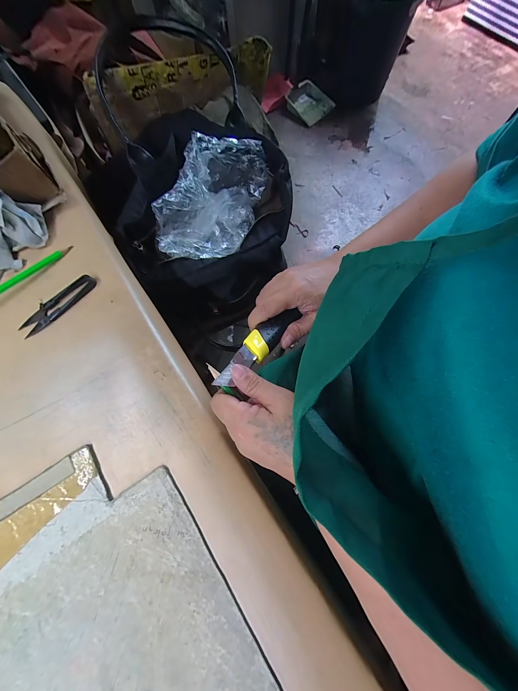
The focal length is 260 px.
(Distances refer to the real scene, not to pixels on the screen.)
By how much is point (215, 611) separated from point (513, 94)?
2.79m

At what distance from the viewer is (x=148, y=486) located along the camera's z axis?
0.788ft

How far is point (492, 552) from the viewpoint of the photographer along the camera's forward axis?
0.331ft

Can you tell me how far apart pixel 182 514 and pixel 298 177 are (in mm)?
1682

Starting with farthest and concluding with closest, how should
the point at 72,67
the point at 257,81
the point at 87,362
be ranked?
the point at 72,67
the point at 257,81
the point at 87,362

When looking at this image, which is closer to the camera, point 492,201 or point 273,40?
point 492,201

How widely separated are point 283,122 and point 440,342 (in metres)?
1.96

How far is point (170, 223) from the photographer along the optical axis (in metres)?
0.47

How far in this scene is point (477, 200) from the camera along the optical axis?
5.16 inches

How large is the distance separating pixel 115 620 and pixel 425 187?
0.49m

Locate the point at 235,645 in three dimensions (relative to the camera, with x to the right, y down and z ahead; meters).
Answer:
(-0.019, 0.240, 0.205)

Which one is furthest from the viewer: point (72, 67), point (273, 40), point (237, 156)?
point (273, 40)

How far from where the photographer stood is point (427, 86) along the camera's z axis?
5.783 ft

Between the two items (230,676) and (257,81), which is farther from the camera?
(257,81)

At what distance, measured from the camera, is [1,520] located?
232 mm

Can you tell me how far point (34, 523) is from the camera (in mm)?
234

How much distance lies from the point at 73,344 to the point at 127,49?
33.88 inches

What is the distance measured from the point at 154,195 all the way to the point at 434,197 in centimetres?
38.8

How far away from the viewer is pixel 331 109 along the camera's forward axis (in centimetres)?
163.1

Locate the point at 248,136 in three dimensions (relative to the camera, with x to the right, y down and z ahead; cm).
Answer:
(-1.8, -35.9, 43.9)

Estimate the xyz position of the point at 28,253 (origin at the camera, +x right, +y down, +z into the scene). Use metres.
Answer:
(-0.288, -0.115, 0.320)

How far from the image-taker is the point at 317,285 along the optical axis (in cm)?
25.7
